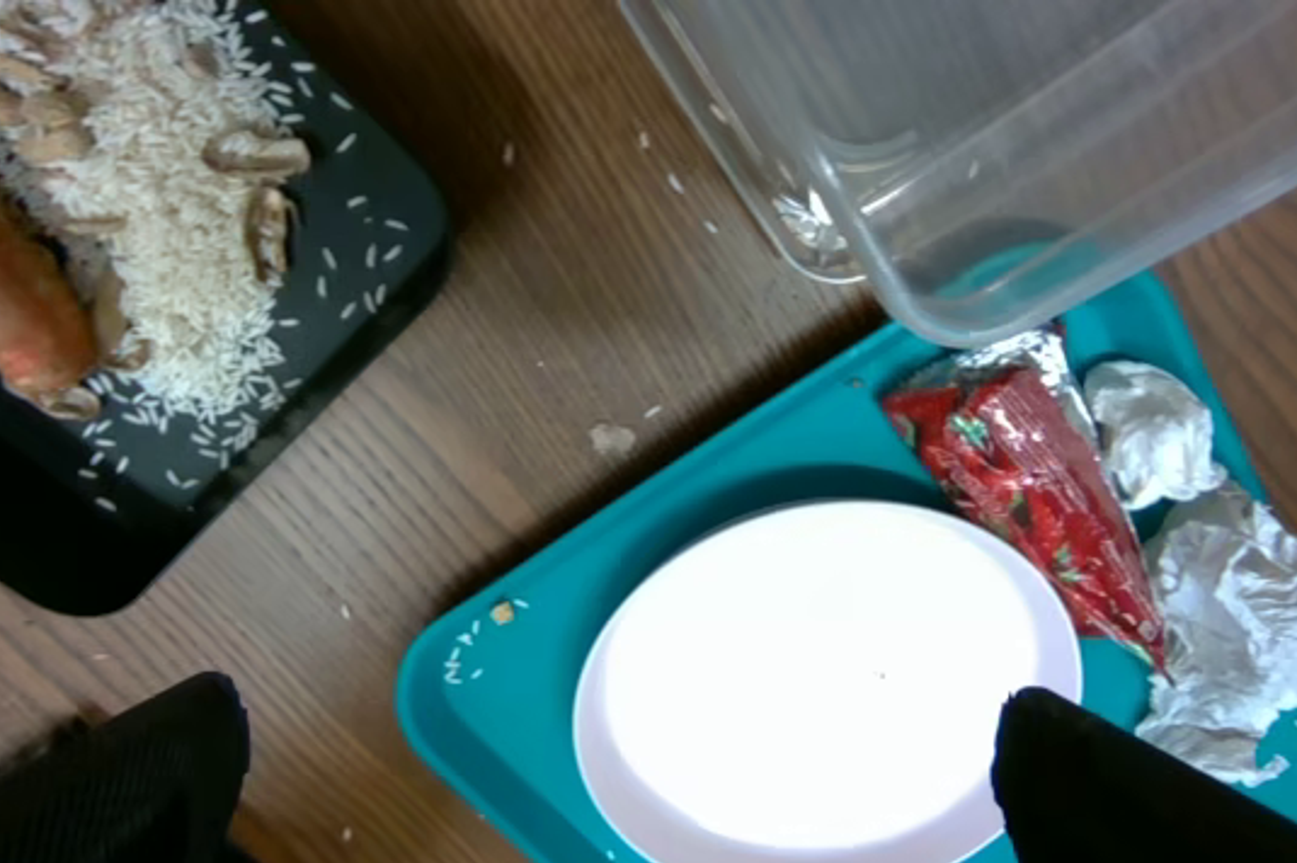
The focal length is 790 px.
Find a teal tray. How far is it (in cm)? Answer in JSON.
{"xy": [810, 447], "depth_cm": 27.0}
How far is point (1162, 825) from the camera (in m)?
0.067
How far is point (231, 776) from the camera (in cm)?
9.3
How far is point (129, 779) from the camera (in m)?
0.074
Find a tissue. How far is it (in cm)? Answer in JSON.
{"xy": [1242, 578], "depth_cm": 25.0}
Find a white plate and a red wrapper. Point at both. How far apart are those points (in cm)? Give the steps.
White plate: pixel (806, 667), depth ≈ 29.9 cm
Red wrapper: pixel (995, 439), depth ≈ 24.1 cm
Gap across the image ≈ 9.8 cm
Depth gap = 29.9 − 24.1 = 5.8 cm
Distance = √(gap across the image² + depth gap²) = √(9.8² + 5.8²) = 11.4 cm
